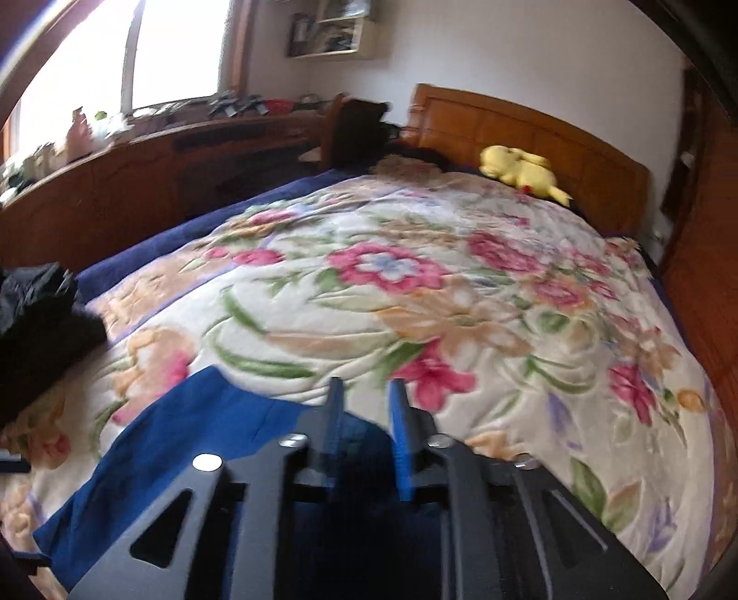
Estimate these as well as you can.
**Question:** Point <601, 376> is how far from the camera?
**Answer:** 268 millimeters

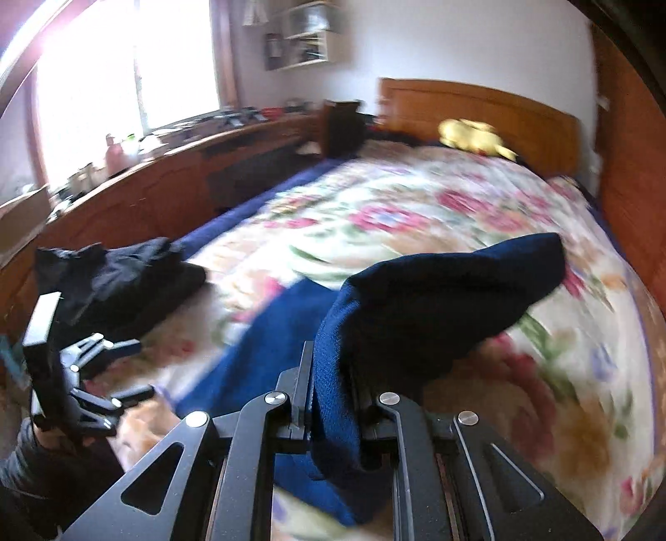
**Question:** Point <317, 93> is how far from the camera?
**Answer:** 1470 millimeters

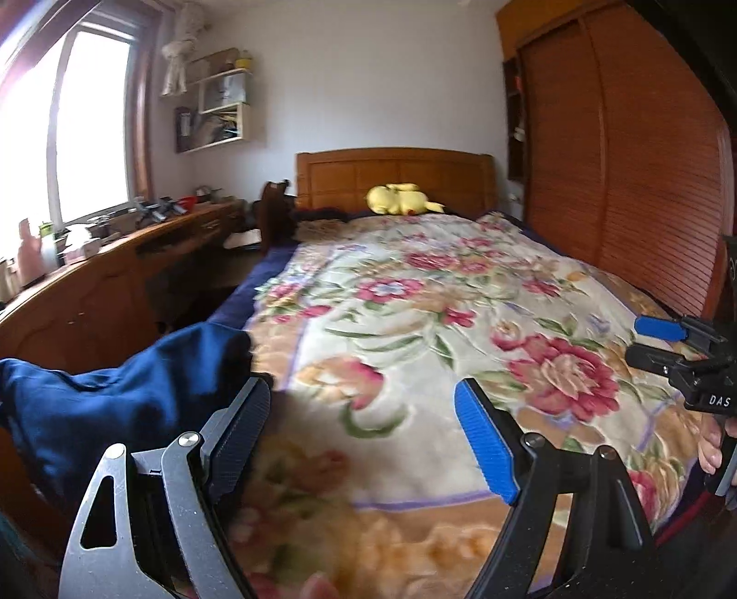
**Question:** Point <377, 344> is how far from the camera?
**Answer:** 564 millimeters

